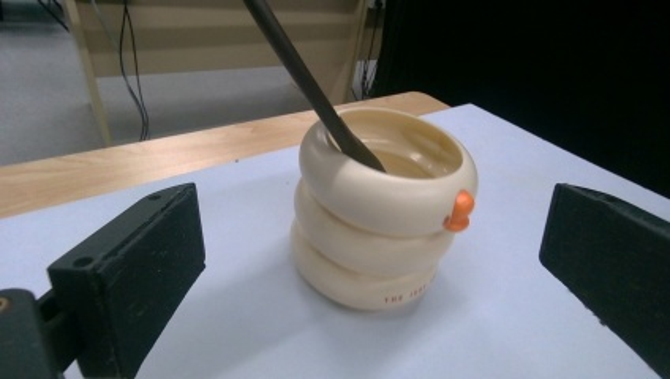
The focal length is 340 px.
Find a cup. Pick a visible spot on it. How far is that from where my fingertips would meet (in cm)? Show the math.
Where the fingertips would meet: at (364, 212), depth ≈ 11.4 cm
Cup: at (378, 223), depth ≈ 16.9 cm
Forward = object depth − fingertip depth = 16.9 − 11.4 = 5.5 cm
Right of the fingertips ≈ 1.2 cm
Down from the fingertips ≈ 0.9 cm
Distance = √(forward² + right² + down²) = √(5.5² + 1.2² + 0.9²) = 5.7 cm
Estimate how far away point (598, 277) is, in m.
0.08
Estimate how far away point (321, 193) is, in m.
0.18
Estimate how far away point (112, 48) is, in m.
1.18
